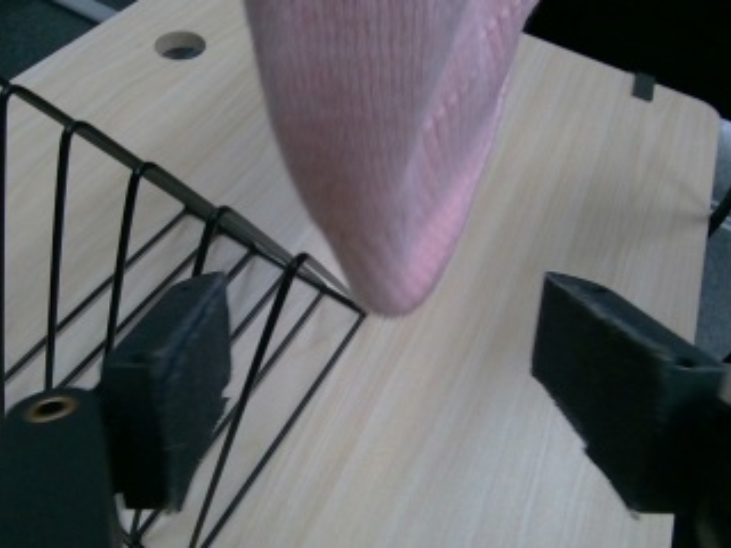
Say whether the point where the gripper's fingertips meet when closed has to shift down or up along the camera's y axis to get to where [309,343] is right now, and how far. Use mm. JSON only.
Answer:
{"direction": "down", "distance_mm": 39}

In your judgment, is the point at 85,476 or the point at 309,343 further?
the point at 309,343

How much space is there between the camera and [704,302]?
131.6 cm

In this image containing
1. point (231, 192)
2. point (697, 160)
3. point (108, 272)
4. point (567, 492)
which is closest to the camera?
point (567, 492)

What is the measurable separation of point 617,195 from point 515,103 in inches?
5.38

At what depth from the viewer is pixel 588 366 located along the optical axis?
3.36 inches

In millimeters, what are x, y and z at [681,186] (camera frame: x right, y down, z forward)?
(295, -82, 475)

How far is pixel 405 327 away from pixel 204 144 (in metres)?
0.232

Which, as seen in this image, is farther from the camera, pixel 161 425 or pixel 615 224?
pixel 615 224

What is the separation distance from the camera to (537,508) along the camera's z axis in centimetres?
29.8

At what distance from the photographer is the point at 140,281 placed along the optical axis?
33.7 cm

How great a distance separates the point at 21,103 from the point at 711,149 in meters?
0.654

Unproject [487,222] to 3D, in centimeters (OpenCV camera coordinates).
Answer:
(10.0, -4.2, 41.4)

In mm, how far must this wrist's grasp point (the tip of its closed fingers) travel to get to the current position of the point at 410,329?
239

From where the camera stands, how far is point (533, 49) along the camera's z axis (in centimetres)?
56.8

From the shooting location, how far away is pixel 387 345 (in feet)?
1.112

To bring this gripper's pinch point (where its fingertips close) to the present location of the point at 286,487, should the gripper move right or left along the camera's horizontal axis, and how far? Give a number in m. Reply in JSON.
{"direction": "left", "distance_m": 0.049}

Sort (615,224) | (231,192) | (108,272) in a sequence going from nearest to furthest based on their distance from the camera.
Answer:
(108,272) < (231,192) < (615,224)

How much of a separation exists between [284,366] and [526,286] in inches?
7.60

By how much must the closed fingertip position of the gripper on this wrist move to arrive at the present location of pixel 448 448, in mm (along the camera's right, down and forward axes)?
(47, 100, 194)

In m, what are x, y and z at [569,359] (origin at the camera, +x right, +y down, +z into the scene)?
(0.037, 0.015, 0.091)

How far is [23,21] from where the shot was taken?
5.034 ft

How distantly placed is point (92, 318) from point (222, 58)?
0.972 feet

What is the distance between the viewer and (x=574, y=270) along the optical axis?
1.314 ft

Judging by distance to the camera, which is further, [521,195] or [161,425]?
[521,195]

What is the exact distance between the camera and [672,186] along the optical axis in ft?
1.554

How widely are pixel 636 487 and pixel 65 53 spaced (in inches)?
22.00
